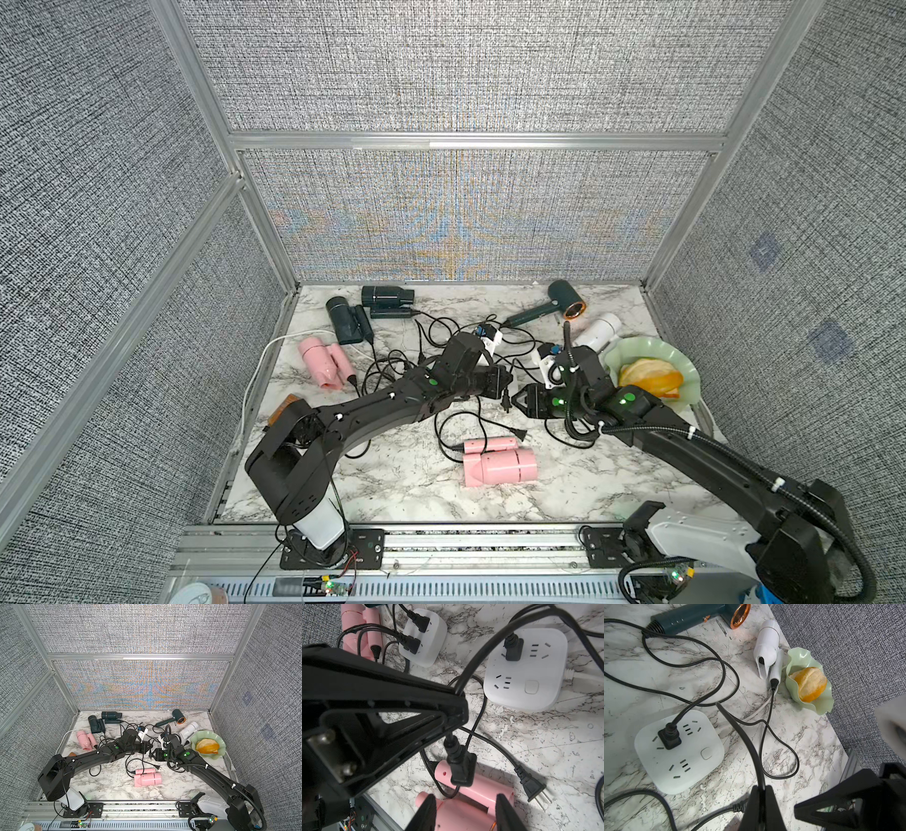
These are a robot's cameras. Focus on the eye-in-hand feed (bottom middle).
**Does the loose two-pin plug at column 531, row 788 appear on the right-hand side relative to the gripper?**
yes

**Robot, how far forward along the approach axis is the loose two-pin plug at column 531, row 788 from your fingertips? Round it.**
3 inches

